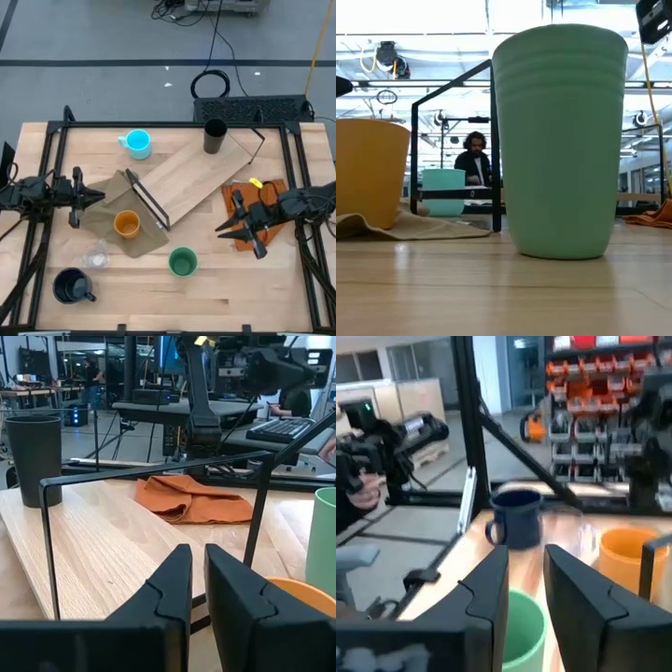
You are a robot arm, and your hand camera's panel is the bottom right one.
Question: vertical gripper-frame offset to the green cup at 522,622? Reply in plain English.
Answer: Roughly 5.6 inches down.

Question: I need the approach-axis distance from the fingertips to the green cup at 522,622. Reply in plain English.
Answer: The green cup at 522,622 is 5.0 inches ahead.

